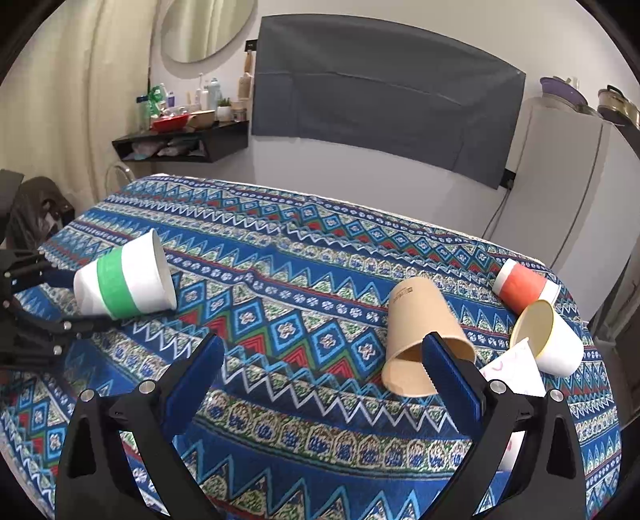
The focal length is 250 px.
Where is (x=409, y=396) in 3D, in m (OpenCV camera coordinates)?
(0.072, 0.103, 0.166)

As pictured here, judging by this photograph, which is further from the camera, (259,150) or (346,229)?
(259,150)

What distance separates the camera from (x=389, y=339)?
175 mm

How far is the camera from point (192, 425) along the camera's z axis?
0.127 metres

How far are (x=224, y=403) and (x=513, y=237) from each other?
1.144m

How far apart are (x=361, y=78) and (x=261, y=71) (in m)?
0.435

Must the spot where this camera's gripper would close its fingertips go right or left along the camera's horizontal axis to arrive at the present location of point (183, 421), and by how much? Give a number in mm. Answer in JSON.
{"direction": "left", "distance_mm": 49}

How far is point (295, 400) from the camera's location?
157 millimetres

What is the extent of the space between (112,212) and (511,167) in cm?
139.5

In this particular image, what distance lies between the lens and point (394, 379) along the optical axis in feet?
0.569

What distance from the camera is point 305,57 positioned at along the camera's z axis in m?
0.739

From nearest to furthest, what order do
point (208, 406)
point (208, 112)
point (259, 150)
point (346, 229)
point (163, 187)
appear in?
point (208, 406) < point (346, 229) < point (163, 187) < point (208, 112) < point (259, 150)

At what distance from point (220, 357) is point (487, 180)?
46.76 inches

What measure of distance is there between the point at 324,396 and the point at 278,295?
11.0 centimetres

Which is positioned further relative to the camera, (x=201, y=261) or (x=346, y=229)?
(x=346, y=229)

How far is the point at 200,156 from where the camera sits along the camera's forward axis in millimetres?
836

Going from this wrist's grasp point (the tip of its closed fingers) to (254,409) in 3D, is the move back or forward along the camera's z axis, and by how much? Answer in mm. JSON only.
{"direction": "forward", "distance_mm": 19}

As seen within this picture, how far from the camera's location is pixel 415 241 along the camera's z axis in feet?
1.188

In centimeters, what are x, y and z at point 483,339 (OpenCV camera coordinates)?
(18.1, 7.9, 21.7)

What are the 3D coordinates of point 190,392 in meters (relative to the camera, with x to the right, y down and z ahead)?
(-0.048, 0.047, 0.074)

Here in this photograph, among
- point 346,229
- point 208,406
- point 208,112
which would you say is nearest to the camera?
point 208,406

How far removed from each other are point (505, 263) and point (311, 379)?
0.931ft

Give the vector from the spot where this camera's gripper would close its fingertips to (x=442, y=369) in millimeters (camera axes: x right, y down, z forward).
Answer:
(51, 6, -43)

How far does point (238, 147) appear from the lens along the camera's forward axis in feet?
3.144

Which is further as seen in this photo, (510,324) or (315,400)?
(510,324)

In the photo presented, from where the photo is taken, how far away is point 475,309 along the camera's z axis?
0.256m

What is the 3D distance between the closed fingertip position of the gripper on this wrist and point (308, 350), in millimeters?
72
